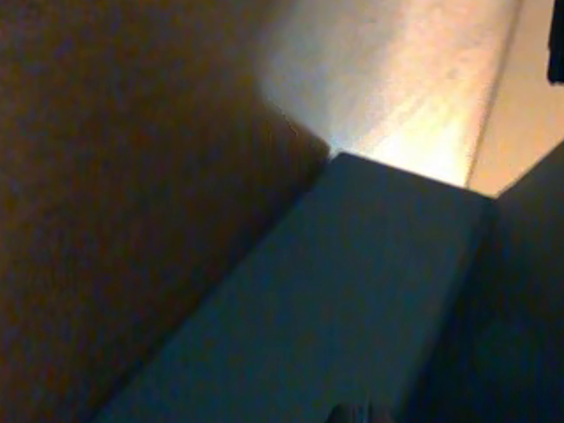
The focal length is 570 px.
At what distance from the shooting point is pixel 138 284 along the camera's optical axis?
0.17 meters

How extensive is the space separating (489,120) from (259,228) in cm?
69.4

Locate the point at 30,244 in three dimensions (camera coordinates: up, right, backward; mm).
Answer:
(-7, -53, -132)

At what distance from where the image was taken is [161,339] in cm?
19.3

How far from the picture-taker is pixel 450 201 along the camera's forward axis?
25.0 cm

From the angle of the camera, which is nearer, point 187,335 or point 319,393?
point 319,393

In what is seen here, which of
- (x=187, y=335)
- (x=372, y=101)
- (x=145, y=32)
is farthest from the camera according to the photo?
(x=372, y=101)

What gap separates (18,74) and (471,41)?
453mm

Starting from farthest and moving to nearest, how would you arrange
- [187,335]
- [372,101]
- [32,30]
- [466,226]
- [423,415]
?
[372,101] > [466,226] > [187,335] > [423,415] > [32,30]

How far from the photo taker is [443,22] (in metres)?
0.38

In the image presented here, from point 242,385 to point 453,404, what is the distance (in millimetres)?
64

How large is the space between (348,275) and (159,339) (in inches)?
2.76

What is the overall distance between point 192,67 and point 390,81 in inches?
7.34

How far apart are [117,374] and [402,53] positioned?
235mm

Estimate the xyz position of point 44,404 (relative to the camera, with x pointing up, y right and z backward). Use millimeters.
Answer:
(-49, -59, -154)

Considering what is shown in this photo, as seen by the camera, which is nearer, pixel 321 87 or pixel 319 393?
pixel 319 393

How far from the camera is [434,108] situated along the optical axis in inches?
17.78

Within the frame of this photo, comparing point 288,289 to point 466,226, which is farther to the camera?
point 466,226

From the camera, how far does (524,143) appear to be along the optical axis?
2.710 ft

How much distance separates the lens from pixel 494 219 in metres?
0.23

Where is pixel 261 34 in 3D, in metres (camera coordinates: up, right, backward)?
(0.056, -0.006, -0.185)

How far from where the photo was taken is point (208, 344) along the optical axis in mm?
192

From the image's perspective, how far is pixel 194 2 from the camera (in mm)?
152
